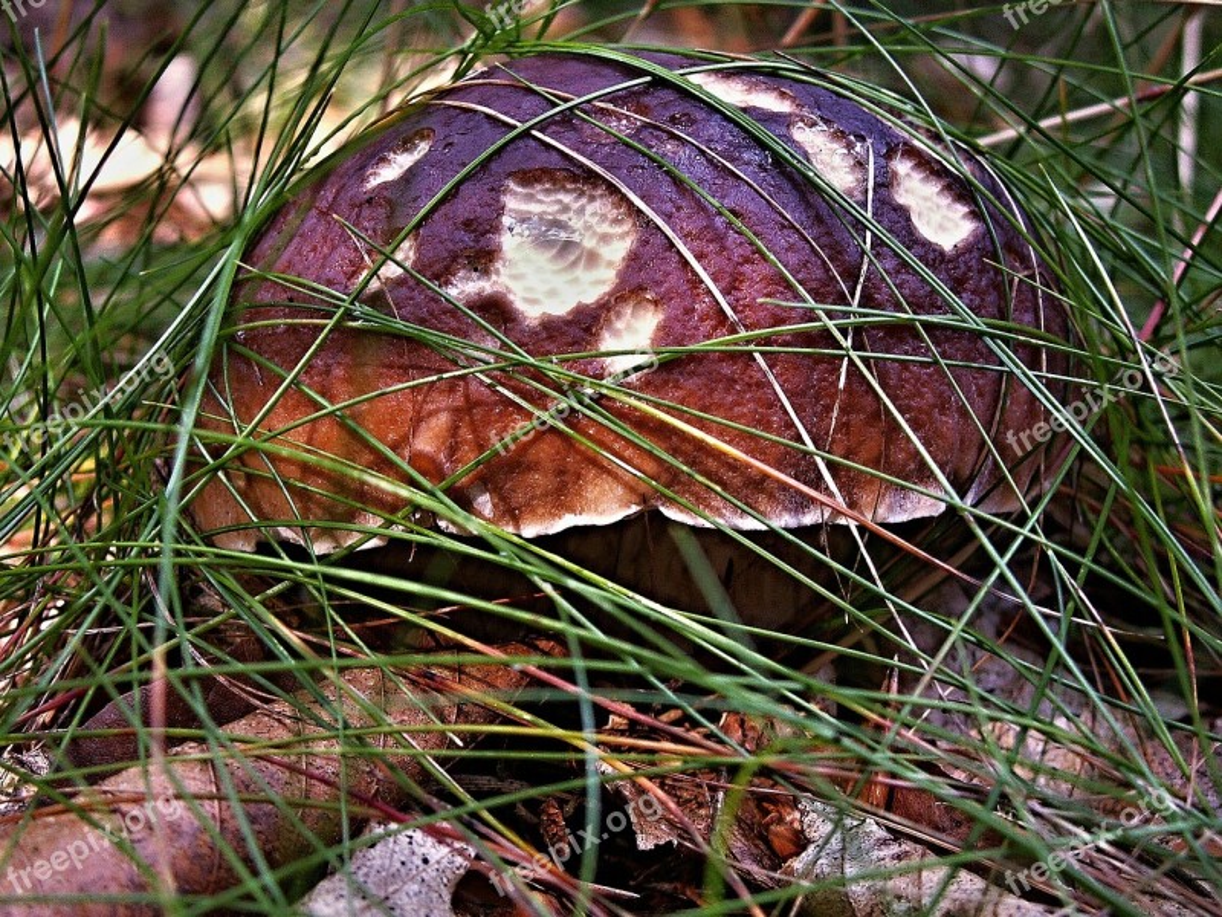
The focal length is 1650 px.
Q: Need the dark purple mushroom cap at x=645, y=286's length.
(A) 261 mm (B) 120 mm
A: (B)
